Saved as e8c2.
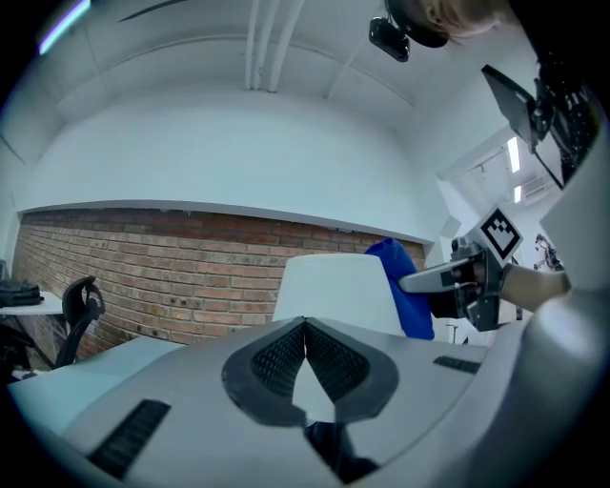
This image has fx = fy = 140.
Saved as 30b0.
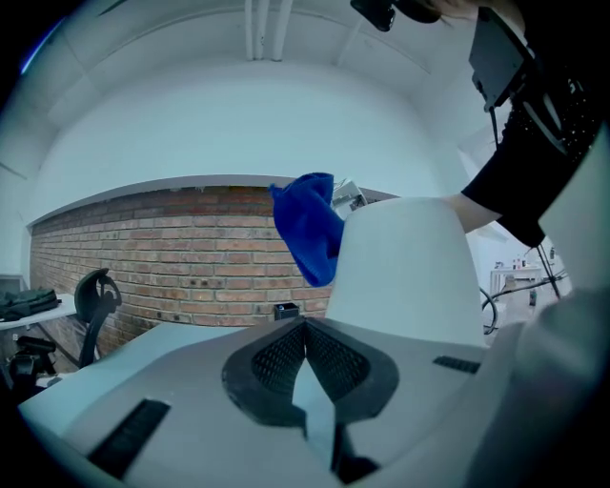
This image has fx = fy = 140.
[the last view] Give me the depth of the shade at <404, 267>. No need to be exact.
10 cm.
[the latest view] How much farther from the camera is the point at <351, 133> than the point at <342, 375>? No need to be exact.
Just about 67 cm.
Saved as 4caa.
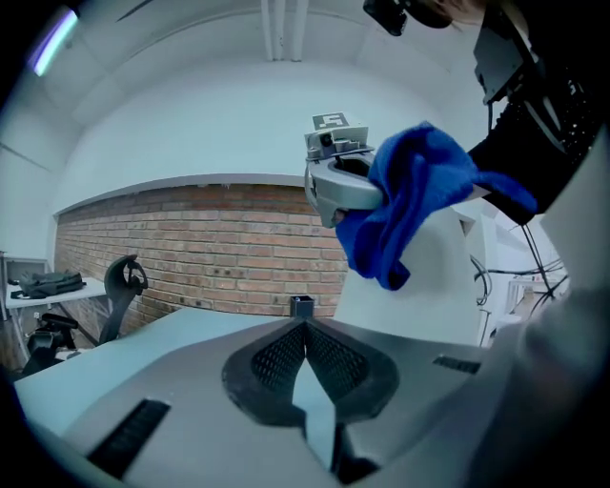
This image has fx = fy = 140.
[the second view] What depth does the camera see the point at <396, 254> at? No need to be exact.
Around 11 cm.
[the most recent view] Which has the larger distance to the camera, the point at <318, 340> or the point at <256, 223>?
That's the point at <256, 223>.
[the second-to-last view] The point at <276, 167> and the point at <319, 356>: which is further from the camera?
The point at <276, 167>, by depth.
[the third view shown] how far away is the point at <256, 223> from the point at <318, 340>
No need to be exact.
approx 71 cm
